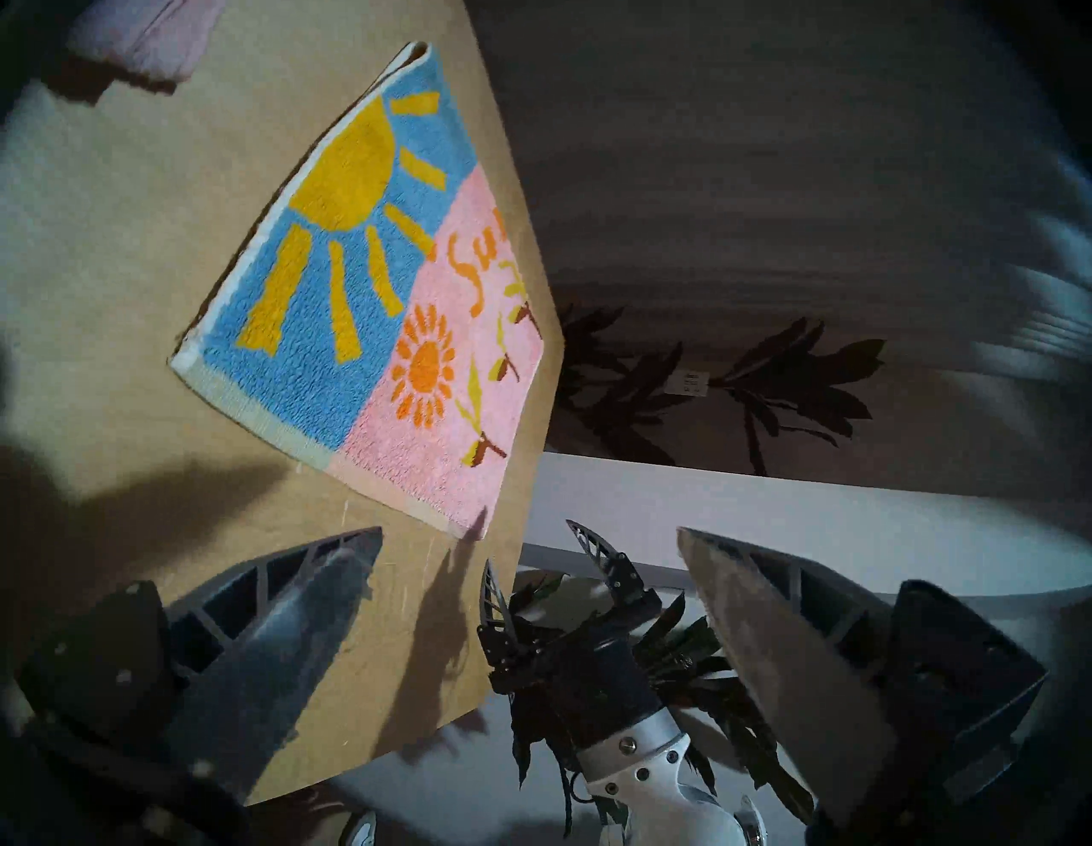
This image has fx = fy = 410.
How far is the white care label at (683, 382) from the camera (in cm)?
119.1
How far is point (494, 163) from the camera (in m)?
0.40
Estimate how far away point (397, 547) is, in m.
0.32
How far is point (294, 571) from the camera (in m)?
0.08
